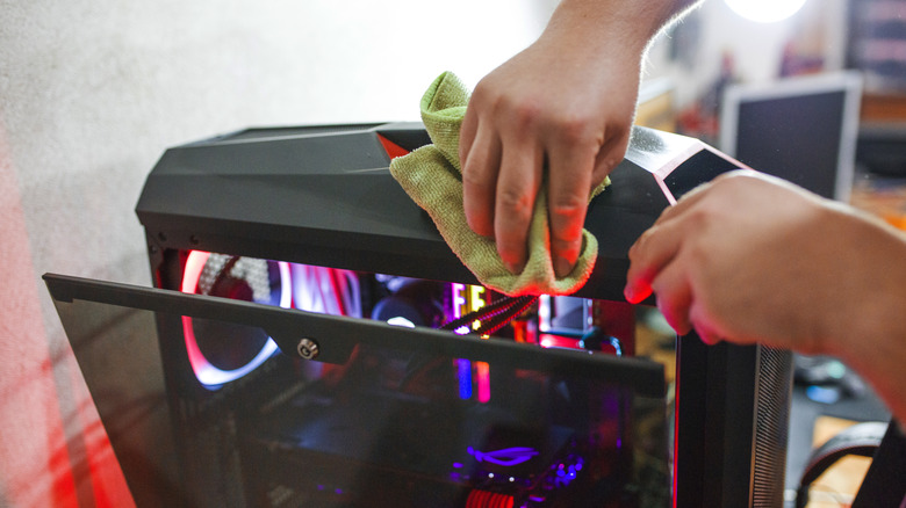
Determine whether the monitor or the illuminated fan ring at (188, 331) is closer to the camera. -> illuminated fan ring
Longest visible extent of the illuminated fan ring at (188, 331) in inches? Number only. -> 4.5
